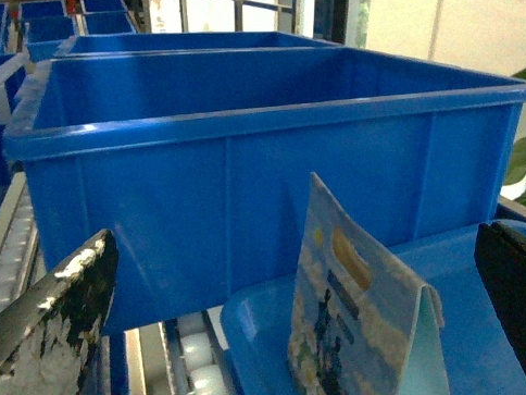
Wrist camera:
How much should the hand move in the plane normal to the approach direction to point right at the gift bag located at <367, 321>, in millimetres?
It's 43 millimetres right and 113 millimetres down in the gripper's frame.
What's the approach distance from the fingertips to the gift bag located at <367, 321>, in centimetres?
Looks like 6.3 centimetres.
